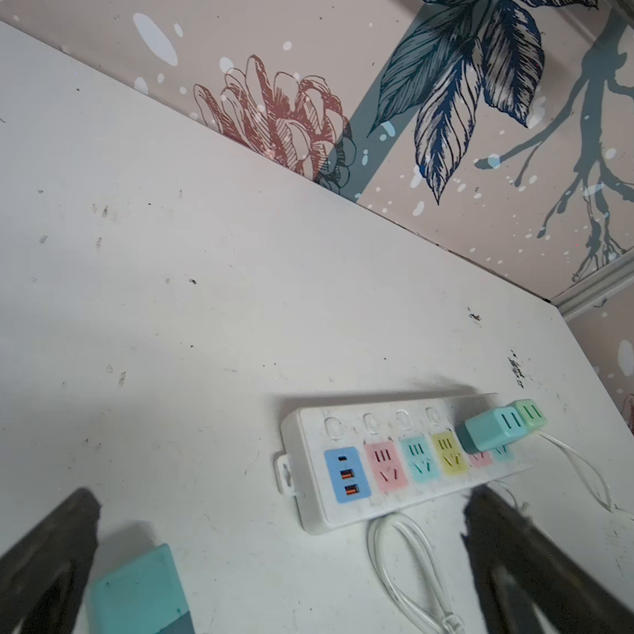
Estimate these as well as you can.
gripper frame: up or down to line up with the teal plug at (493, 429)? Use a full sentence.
For pointing at the teal plug at (493, 429), the required vertical shift in the tool frame is down.
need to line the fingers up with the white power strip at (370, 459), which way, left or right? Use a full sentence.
The lateral correction needed for the white power strip at (370, 459) is to the right.
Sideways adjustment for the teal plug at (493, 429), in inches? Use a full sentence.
Measured sideways from the fingers, the position of the teal plug at (493, 429) is 7.7 inches to the right.
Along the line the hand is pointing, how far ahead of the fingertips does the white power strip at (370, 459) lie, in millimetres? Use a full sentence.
The axial distance from the jaws to the white power strip at (370, 459) is 148 millimetres.
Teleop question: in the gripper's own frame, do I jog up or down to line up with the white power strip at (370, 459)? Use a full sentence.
To aim directly at the white power strip at (370, 459), the end effector must shift, in its own frame, down.
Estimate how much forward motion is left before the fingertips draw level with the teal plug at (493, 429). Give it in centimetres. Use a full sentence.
Along where the gripper points, the separation between its tips and the teal plug at (493, 429) is 18.7 centimetres.
